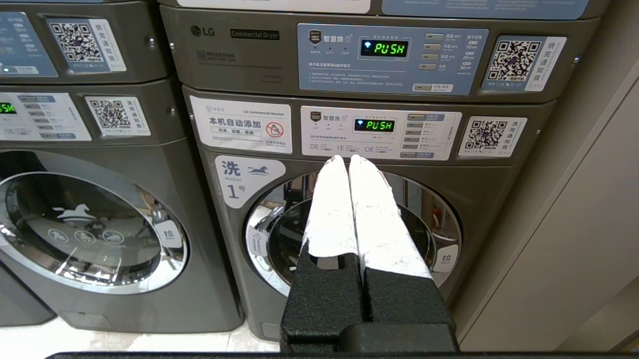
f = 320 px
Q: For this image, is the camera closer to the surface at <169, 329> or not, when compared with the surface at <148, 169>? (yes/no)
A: No.
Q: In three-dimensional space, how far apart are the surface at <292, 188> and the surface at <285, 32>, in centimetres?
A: About 31.5 cm.
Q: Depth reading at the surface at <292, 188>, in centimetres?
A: About 69.1 cm.
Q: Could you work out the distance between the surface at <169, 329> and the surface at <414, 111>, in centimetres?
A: About 116.1 cm.
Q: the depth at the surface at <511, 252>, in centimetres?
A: About 80.3 cm.
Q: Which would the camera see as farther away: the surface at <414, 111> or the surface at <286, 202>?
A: The surface at <286, 202>.
